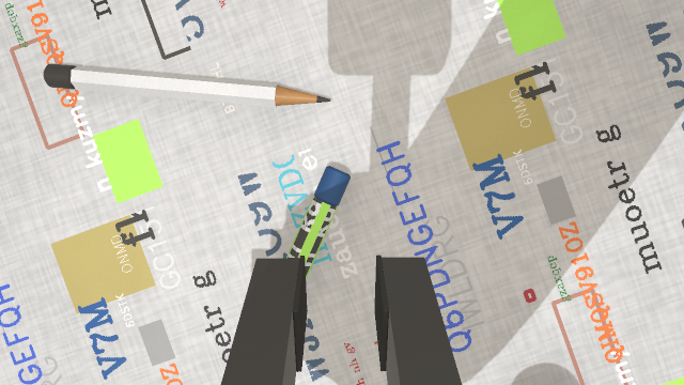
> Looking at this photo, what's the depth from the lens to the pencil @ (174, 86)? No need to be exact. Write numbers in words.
Nineteen centimetres.
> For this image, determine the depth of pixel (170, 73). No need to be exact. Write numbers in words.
Nineteen centimetres.
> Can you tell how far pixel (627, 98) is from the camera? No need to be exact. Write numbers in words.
Nineteen centimetres.
